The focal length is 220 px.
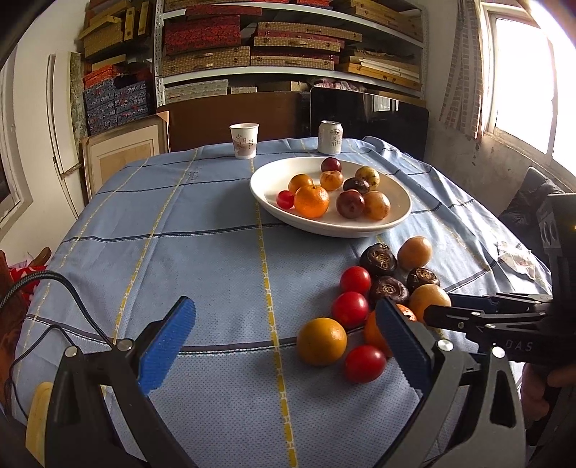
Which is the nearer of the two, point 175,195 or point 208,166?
point 175,195

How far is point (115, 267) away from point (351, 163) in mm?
447

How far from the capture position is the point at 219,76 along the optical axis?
1.065m

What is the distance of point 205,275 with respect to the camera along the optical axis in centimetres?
22.5

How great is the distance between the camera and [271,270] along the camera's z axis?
234mm

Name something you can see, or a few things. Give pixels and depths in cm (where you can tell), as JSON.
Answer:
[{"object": "drink can", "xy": [330, 137], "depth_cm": 52.8}, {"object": "white oval plate", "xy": [392, 223], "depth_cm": 24.4}, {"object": "small orange", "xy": [321, 341], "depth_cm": 14.1}, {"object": "blue checked cloth", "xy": [180, 234], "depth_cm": 27.8}, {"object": "paper cup", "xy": [244, 141], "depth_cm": 49.2}, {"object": "crumpled wrapper", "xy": [515, 257]}]

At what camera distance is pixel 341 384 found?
0.138 m

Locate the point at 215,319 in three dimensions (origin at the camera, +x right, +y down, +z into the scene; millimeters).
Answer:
(-62, 74, 184)

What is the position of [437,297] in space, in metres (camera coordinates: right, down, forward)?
(0.139, 0.055, 0.161)

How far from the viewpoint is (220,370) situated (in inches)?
5.72

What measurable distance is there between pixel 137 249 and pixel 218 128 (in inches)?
45.26

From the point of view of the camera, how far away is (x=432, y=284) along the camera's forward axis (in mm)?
173

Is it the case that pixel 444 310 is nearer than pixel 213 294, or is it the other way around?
pixel 444 310

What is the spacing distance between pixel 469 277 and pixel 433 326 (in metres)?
0.155

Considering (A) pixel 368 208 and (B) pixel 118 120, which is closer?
(A) pixel 368 208

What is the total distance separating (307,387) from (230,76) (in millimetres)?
1523

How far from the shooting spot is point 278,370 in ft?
0.490

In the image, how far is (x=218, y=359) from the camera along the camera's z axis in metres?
0.153
